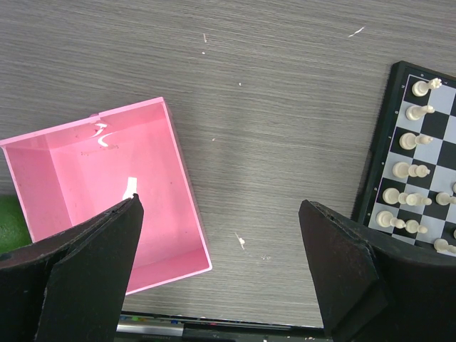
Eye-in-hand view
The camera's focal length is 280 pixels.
What is the distance between the camera and the white pawn at [422, 87]? Round it. -> Looks like 0.33 m.
Which is closer to the manipulator's fingertips, the pink box at [75, 169] or the board at [437, 125]? -> The nearer one: the pink box.
Does the end effector need a leftward or rightward shift to align with the white pawn at [422, 87]? -> Hmm, right.
